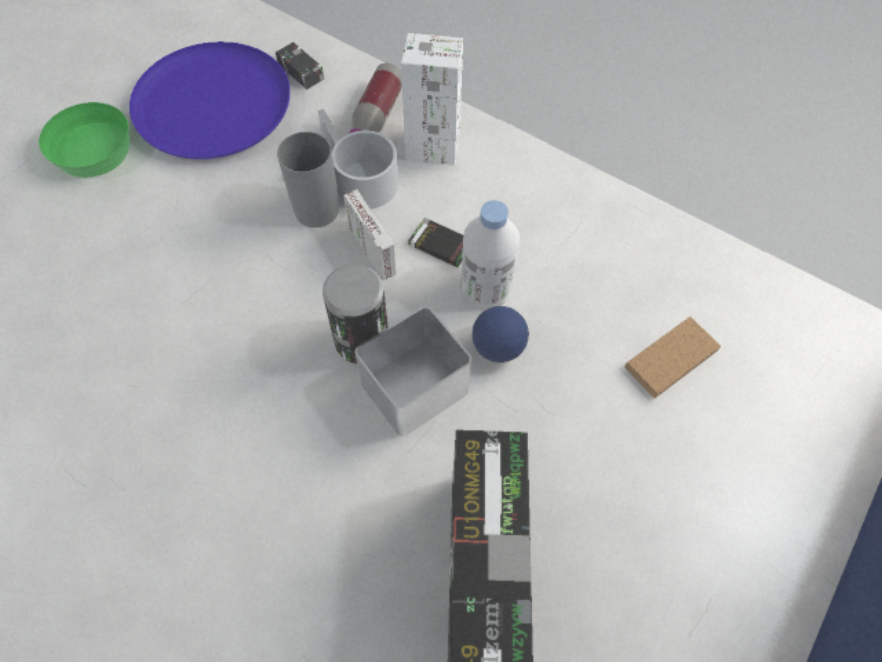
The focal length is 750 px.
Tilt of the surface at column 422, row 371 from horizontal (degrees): 0 deg
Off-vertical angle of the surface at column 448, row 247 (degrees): 90 deg
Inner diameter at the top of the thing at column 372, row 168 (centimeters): 7.6 cm
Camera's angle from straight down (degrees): 29 deg
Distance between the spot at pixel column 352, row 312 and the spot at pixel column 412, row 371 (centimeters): 13.4 cm
